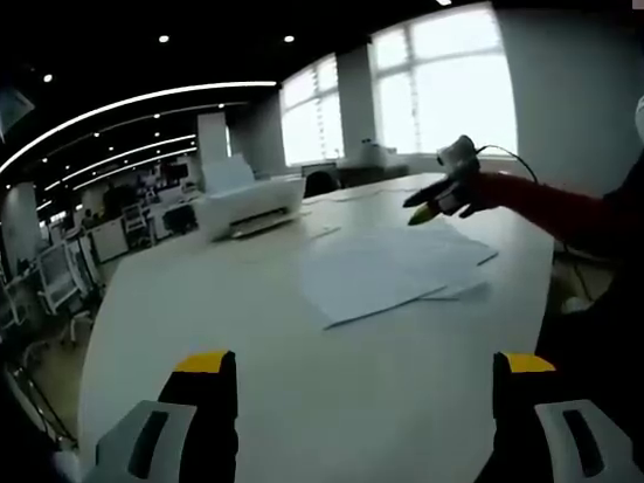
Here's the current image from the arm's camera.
How much distance separates the camera from the red sleeve seen at (551,208)?
(A) 134 mm
(B) 61 mm
(C) 294 mm
(D) 28 mm
C
How distant is the broad white counter seen at (256,346) from the red sleeve seen at (551,208)?
(A) 533 mm
(B) 247 mm
A
how far away is the scattered white printing papers seen at (392,270) from the camera in this shot
(A) 52 mm
(B) 217 mm
(C) 444 mm
(D) 107 mm
C
Farther one, the white desktop printer seen at (253,206) or the broad white counter seen at (256,346)?
(A) the broad white counter
(B) the white desktop printer
B
How far is point (250,152) located from the scattered white printing papers seen at (392,270)?
(A) 6252 mm
(B) 9428 mm
(C) 4146 mm
(D) 14218 mm
A
